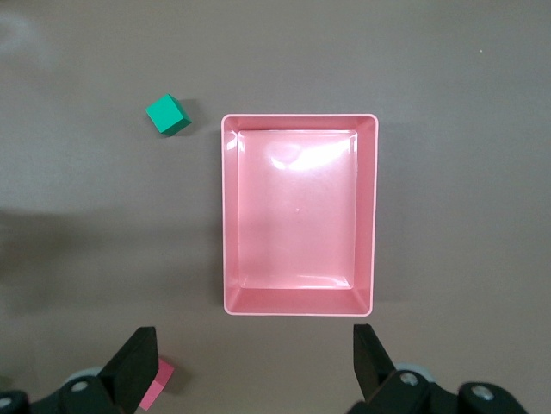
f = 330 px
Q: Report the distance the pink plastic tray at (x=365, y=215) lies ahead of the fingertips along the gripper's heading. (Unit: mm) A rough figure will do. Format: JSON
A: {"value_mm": 398}
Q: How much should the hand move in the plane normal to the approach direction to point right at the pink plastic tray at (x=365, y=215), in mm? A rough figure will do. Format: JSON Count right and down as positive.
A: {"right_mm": 163, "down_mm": -2}
